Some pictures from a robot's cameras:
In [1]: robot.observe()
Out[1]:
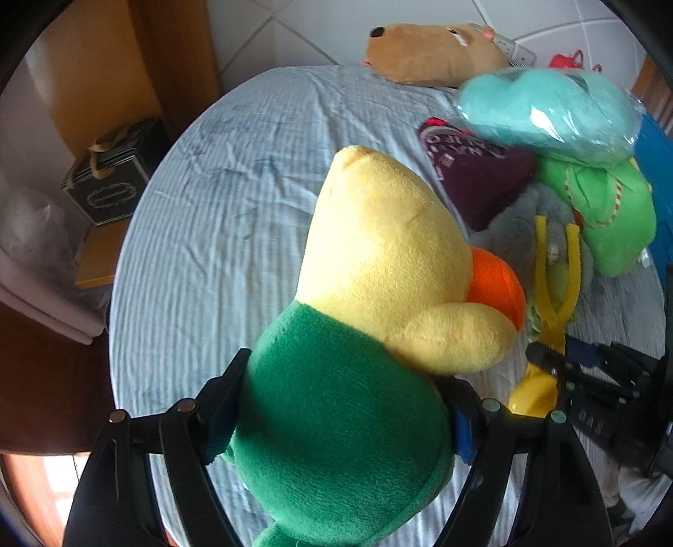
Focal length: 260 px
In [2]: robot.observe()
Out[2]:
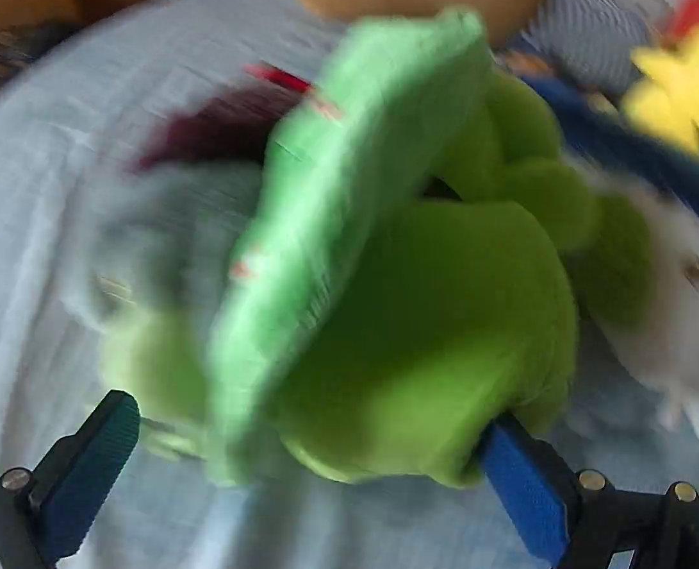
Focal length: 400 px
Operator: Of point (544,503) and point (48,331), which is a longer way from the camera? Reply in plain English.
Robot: It's point (48,331).
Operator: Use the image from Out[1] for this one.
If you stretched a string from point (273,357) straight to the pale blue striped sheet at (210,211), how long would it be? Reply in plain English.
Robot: About 20.8 centimetres, straight-line.
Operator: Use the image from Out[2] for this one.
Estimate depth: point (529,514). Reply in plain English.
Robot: The camera is 7.3 centimetres from point (529,514).
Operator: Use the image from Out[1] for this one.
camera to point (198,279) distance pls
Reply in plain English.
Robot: Maybe 20.5 centimetres.
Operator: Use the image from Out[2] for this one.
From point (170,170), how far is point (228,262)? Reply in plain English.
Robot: My estimate is 7.0 centimetres.
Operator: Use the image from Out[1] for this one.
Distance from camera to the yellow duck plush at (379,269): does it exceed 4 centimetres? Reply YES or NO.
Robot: YES
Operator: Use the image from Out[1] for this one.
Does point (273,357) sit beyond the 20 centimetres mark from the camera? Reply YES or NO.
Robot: NO
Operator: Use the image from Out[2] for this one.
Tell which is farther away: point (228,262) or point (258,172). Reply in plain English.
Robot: I'd go with point (258,172).
